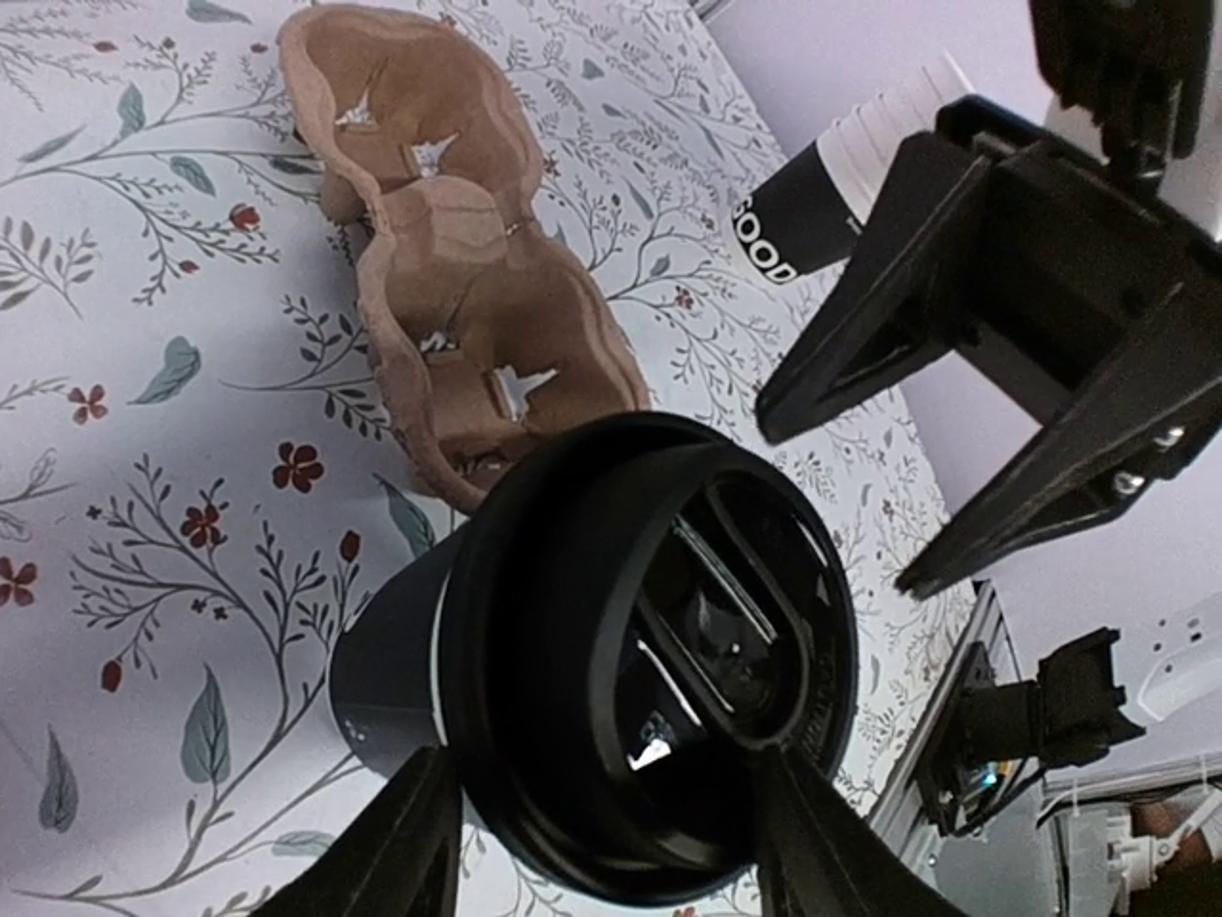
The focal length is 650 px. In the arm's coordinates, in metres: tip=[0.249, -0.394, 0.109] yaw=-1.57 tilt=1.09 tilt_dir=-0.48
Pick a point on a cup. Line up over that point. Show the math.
Cup: pixel (650, 631)
Going straight down, the gripper lands at: (607, 778)
Offset right in the picture: about 0.001 m
Offset up in the picture: about 0.023 m
Picture right, in the arm's axes = (cos(yaw), sin(yaw)) = (cos(-1.57), sin(-1.57)) = (0.001, -1.000)
Picture up, in the arm's axes = (-sin(yaw), cos(yaw)) = (1.000, 0.001)
Move = offset right * picture right + offset up * picture up = 0.001 * (0.001, -1.000) + 0.023 * (1.000, 0.001) = (0.023, -0.001) m
New position = tip + move = (0.249, -0.394) + (0.023, -0.001) = (0.272, -0.395) m
Distance to move = sqrt(0.023^2 + (-0.001)^2) = 0.023 m
Lined up already (within 0.02 m)? 0.023 >= 0.02, so no
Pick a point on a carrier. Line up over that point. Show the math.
Carrier: pixel (459, 287)
Going straight down, the gripper lands at: (607, 778)
Offset right in the picture: about 0.002 m
Offset up in the picture: about 0.149 m
Picture right, in the arm's axes = (cos(yaw), sin(yaw)) = (cos(-1.57), sin(-1.57)) = (0.001, -1.000)
Picture up, in the arm's axes = (-sin(yaw), cos(yaw)) = (1.000, 0.001)
Move = offset right * picture right + offset up * picture up = 0.002 * (0.001, -1.000) + 0.149 * (1.000, 0.001) = (0.149, -0.002) m
New position = tip + move = (0.249, -0.394) + (0.149, -0.002) = (0.398, -0.396) m
Distance to move = sqrt(0.149^2 + (-0.002)^2) = 0.149 m
Lined up already (within 0.02 m)? 0.149 >= 0.02, so no
